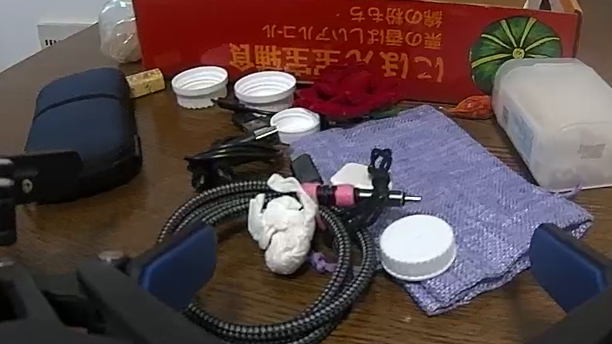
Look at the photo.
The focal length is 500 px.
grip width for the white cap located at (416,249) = 30 mm
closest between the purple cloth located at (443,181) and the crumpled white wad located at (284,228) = the crumpled white wad
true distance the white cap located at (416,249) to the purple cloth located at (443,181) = 67 mm
